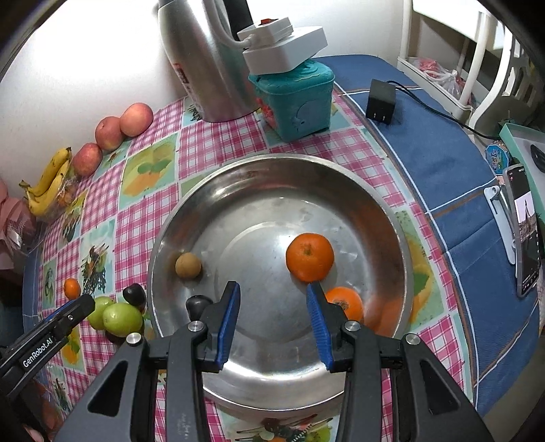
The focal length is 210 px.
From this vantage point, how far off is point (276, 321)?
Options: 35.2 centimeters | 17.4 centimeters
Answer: 17.4 centimeters
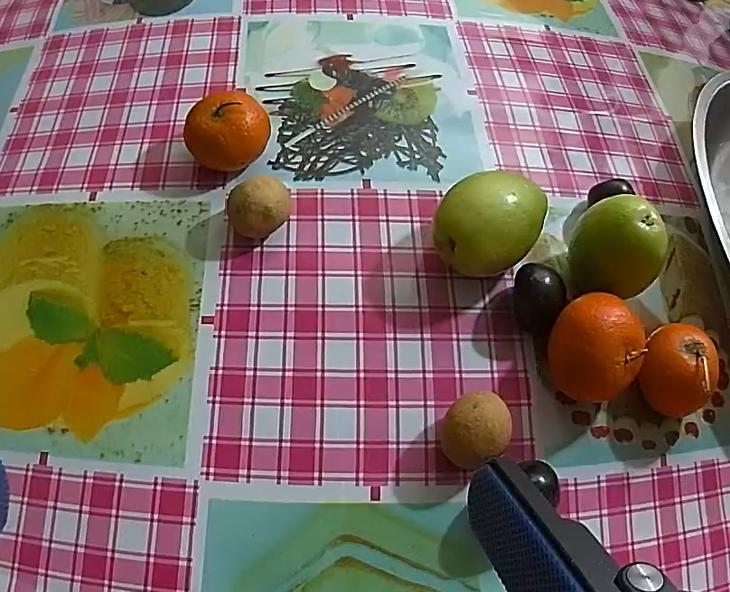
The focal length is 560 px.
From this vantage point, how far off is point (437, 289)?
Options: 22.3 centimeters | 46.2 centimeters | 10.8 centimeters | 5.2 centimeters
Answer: 22.3 centimeters
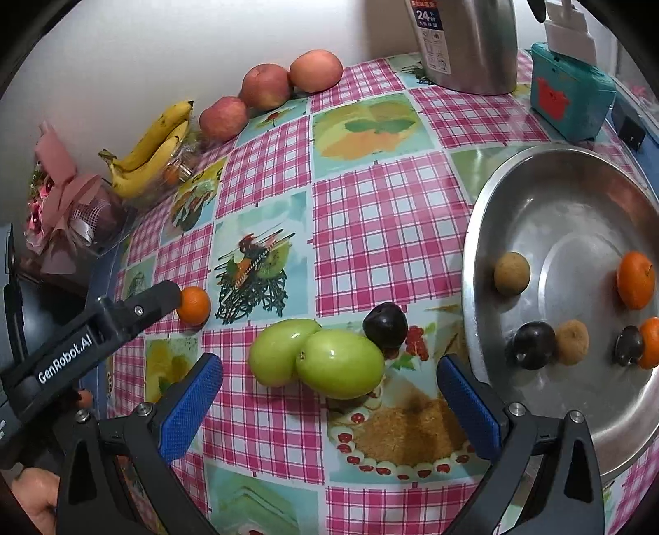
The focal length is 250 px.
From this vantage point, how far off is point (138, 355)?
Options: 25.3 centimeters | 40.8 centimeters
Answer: 25.3 centimeters
